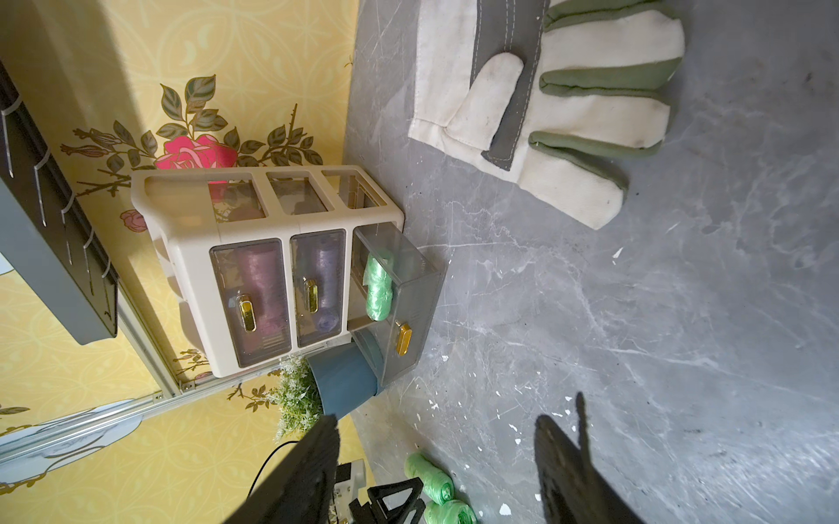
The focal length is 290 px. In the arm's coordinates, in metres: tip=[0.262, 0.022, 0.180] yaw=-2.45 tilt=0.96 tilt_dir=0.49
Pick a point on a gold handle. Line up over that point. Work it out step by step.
Gold handle: pixel (246, 306)
Where the gripper would land: (650, 297)
Error right in the picture ~ -0.317 m
Error up in the picture ~ -0.069 m
Picture right, in the arm's axes = (cos(yaw), sin(yaw)) = (cos(-2.45), sin(-2.45)) = (-0.770, -0.638)
Picture up, in the arm's axes = (-sin(yaw), cos(yaw)) = (0.638, -0.770)
Move = error right * picture right + error up * picture up = -0.317 * (-0.770, -0.638) + (-0.069) * (0.638, -0.770) = (0.200, 0.255) m
Goal = tip + move = (0.262, 0.022) + (0.200, 0.255) = (0.462, 0.277) m
Length of the move = sqrt(0.200**2 + 0.255**2) = 0.324 m
Lined up before the move (within 0.02 m)? 0.324 >= 0.02, so no
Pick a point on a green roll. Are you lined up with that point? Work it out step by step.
Green roll: pixel (438, 486)
Where the gripper would land: (650, 297)
Error right in the picture ~ -0.198 m
Error up in the picture ~ -0.349 m
Picture right, in the arm's axes = (cos(yaw), sin(yaw)) = (cos(-2.45), sin(-2.45)) = (-0.770, -0.638)
Picture up, in the arm's axes = (-sin(yaw), cos(yaw)) = (0.638, -0.770)
Move = error right * picture right + error up * picture up = -0.198 * (-0.770, -0.638) + (-0.349) * (0.638, -0.770) = (-0.070, 0.395) m
Goal = tip + move = (0.262, 0.022) + (-0.070, 0.395) = (0.192, 0.417) m
Length of the move = sqrt((-0.070)**2 + 0.395**2) = 0.401 m
Lined up (within 0.02 m)? 0.401 >= 0.02, so no
